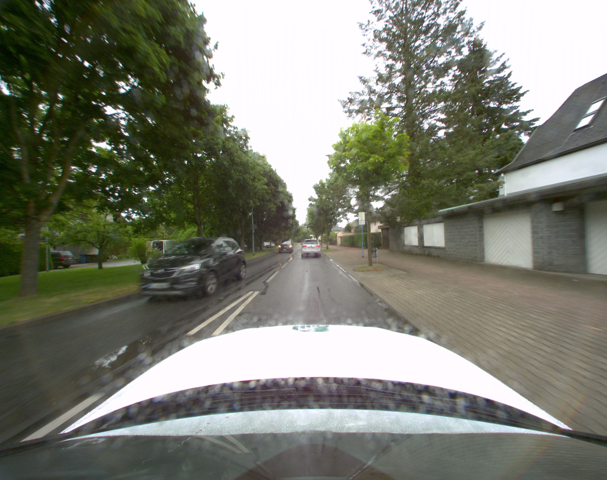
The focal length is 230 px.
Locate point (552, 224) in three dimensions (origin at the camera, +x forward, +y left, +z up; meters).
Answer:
(7.02, -7.55, 0.44)

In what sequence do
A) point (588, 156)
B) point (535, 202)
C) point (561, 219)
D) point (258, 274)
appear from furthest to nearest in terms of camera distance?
point (588, 156) > point (258, 274) > point (535, 202) > point (561, 219)

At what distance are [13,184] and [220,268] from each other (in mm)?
6615

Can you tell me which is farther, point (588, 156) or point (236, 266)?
point (588, 156)

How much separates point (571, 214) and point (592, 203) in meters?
0.50

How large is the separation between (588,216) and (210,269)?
11.1 m

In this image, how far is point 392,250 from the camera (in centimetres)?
2015

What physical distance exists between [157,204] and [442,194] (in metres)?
21.0

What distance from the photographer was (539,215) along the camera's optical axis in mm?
7261

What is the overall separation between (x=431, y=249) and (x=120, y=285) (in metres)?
15.1

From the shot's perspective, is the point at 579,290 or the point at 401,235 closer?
the point at 579,290

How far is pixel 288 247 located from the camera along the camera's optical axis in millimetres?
29614

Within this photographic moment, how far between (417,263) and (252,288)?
8085mm

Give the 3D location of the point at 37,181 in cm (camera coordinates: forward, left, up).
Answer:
(648, 772, 161)

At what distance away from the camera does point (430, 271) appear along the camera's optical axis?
8638mm

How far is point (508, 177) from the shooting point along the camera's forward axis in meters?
14.9

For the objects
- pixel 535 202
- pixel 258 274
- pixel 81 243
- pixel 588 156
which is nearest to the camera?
pixel 535 202

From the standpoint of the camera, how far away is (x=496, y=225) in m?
9.24

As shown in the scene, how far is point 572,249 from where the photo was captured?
6.76 m

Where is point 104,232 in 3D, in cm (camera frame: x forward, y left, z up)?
(1651, 1475, 43)

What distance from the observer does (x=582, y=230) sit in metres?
6.72

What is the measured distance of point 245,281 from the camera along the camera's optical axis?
8272mm

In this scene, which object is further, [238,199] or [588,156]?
[238,199]
